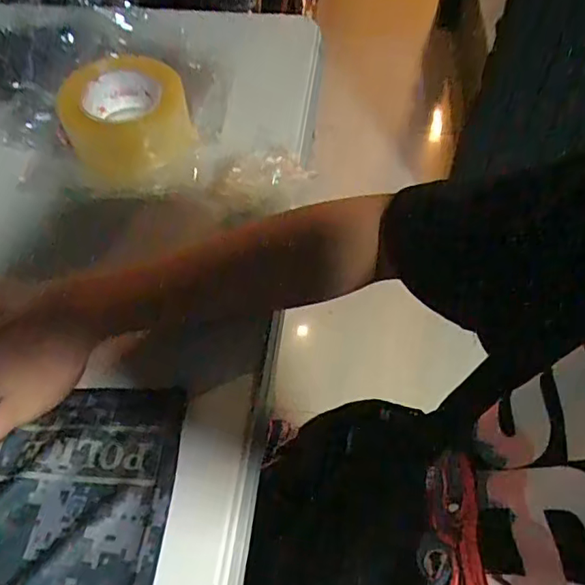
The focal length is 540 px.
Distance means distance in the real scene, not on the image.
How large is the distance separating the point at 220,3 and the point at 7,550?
777 mm

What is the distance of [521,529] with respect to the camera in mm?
216

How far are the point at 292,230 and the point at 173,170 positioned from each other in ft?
0.525

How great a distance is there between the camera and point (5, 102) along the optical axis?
58.5 centimetres

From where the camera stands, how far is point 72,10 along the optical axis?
0.602m

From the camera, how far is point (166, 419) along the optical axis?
37.5 cm

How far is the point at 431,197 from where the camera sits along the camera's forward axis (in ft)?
1.335

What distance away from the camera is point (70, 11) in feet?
1.969

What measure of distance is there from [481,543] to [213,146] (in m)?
0.450

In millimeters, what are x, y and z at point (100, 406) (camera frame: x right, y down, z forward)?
(-137, 81, 385)

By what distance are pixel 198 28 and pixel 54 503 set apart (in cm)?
49.3

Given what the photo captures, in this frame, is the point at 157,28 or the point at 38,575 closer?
the point at 38,575

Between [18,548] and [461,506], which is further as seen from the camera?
[18,548]

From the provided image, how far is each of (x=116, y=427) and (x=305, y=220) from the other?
0.697 feet

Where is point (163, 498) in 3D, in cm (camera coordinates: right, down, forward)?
(-8.2, 13.1, 34.2)

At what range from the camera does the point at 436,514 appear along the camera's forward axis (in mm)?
257

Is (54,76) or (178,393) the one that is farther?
(54,76)

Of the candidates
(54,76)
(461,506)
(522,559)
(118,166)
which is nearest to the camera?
(522,559)

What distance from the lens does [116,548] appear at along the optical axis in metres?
0.332

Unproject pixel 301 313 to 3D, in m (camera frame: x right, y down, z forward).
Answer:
(0.008, 0.018, 0.442)

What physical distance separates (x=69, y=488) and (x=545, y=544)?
0.943 feet

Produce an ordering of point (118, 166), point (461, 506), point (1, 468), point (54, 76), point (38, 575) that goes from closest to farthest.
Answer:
point (461, 506), point (38, 575), point (1, 468), point (118, 166), point (54, 76)

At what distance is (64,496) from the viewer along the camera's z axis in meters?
0.352
